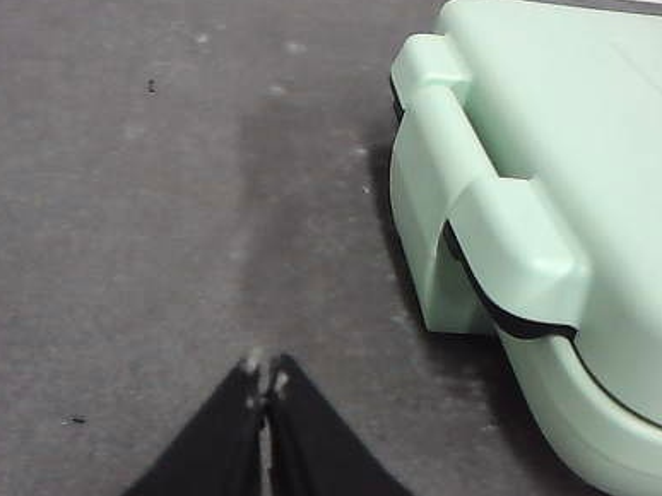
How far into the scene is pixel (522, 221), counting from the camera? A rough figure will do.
25 centimetres

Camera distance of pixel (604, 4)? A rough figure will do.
73 centimetres

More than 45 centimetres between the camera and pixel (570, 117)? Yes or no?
No

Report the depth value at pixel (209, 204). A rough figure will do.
36 centimetres

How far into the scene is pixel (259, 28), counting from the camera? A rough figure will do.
55 centimetres

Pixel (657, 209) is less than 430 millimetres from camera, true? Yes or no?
Yes

